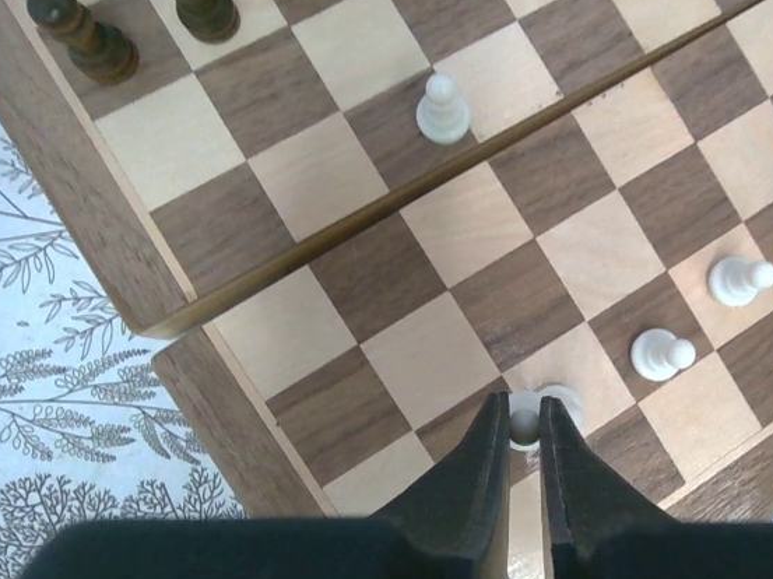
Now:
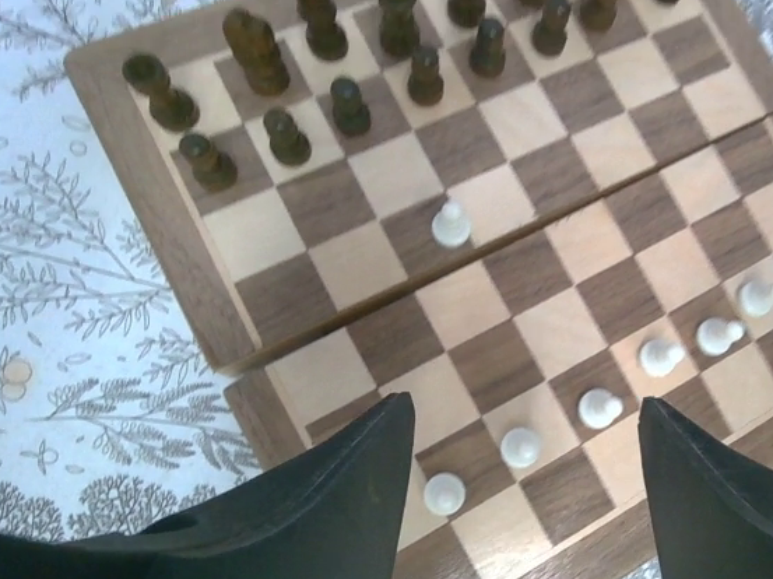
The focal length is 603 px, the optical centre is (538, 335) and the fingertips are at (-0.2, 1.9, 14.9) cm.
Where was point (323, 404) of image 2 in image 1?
[287, 371]
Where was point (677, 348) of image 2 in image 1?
[759, 267]
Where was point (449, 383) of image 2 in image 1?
[455, 332]
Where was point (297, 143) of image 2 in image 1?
[210, 2]
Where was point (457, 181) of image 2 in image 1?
[447, 51]
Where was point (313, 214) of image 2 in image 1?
[251, 109]
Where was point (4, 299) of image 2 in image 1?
out of view
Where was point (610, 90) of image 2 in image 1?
out of view
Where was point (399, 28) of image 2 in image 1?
out of view
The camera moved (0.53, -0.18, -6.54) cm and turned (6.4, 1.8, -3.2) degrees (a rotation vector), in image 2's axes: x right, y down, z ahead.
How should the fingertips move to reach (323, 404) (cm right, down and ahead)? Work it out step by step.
Match in image 1: (287, 371)
Lens distortion: small
With the camera's turn undone = (287, 371) rotated by (-6.4, -1.8, 3.2) degrees = (258, 425)
Parallax in x = 258 - 323 = -65 px
Pixels from centre = 258 - 538 = -280 px
Depth = (focal length * move right - pixels from centre * move ahead) / parallax = (603 * 0.53 - (-280) * (-6.54)) / (-65) = (319.59 - 1831.2) / (-65) = -1511.61 / (-65) = 23.3 cm
Right of the camera = (x - centre x) * depth / focal length = (323 - 538) * 23.3 / 603 = -8.3 cm
Down from the camera = (y - centre y) * depth / focal length = (404 - 335) * 23.3 / 603 = 2.7 cm
Offset = (right, down, depth) - fingertips = (-8.3, 2.7, 23.3) - (-0.2, 1.9, 14.9) = (-8.1, 0.8, 8.4) cm
Between the fingers? no
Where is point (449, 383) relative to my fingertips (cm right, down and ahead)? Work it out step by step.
Match in image 1: (455, 332)
Lens distortion: small
With the camera's turn undone = (455, 332) rotated by (-6.4, -1.8, 3.2) degrees = (434, 394)
Parallax in x = 434 - 449 = -15 px
Pixels from centre = 434 - 538 = -104 px
Depth = (focal length * move right - pixels from centre * move ahead) / parallax = (603 * 0.53 - (-104) * (-6.54)) / (-15) = (319.59 - 680.16) / (-15) = -360.57 / (-15) = 24.0 cm
Right of the camera = (x - centre x) * depth / focal length = (449 - 538) * 24.0 / 603 = -3.5 cm
Down from the camera = (y - centre y) * depth / focal length = (383 - 335) * 24.0 / 603 = 1.9 cm
Offset = (right, down, depth) - fingertips = (-3.5, 1.9, 24.0) - (-0.2, 1.9, 14.9) = (-3.3, 0.0, 9.1) cm
Between the fingers? no
